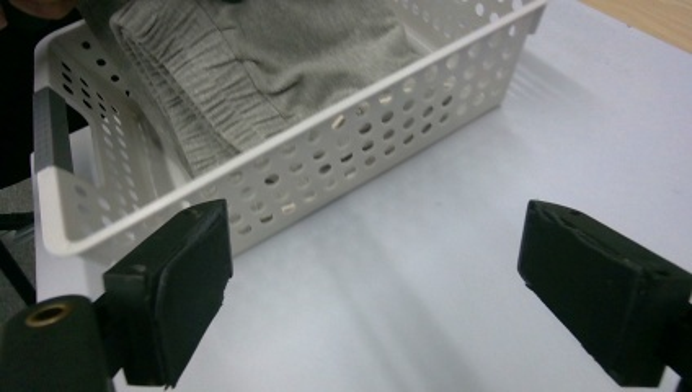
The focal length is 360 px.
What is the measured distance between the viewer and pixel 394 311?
19.9 centimetres

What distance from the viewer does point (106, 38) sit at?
243 millimetres

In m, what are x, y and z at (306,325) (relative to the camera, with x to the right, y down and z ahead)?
(-0.023, 0.075, 0.203)

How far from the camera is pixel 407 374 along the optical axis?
18.1 centimetres

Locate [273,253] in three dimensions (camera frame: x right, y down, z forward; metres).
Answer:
(-0.047, 0.038, 0.231)

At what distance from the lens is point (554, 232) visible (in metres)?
0.08

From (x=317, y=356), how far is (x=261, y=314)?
4.3 cm

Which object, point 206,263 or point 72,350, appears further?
point 206,263

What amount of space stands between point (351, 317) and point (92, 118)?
0.748 ft

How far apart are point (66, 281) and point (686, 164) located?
41.6cm

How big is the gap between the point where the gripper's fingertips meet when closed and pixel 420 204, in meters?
0.13

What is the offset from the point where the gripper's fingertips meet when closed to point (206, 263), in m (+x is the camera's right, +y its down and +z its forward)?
(-0.040, 0.009, -0.032)

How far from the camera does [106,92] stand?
29.2 cm

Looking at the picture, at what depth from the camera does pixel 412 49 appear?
30.2 centimetres

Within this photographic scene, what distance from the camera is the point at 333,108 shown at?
180 millimetres

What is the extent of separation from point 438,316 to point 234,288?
0.12 meters

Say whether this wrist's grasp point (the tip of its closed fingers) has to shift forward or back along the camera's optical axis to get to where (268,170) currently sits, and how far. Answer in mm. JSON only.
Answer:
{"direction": "forward", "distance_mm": 75}

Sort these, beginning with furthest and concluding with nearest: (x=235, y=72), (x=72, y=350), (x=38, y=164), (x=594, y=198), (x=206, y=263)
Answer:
(x=235, y=72) → (x=594, y=198) → (x=38, y=164) → (x=206, y=263) → (x=72, y=350)

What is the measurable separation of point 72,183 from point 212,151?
9.0cm

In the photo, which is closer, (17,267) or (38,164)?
(38,164)

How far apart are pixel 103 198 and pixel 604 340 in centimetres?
23.8

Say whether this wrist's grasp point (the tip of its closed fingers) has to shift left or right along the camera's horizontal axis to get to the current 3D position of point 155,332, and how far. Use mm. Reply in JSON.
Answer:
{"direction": "left", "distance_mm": 42}

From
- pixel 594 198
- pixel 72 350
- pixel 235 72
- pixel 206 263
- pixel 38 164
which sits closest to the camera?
pixel 72 350

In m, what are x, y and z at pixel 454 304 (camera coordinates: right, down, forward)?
(0.060, 0.060, 0.195)

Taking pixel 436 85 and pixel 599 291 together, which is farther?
pixel 436 85

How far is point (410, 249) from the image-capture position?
0.22 meters

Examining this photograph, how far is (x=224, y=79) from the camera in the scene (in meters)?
0.25
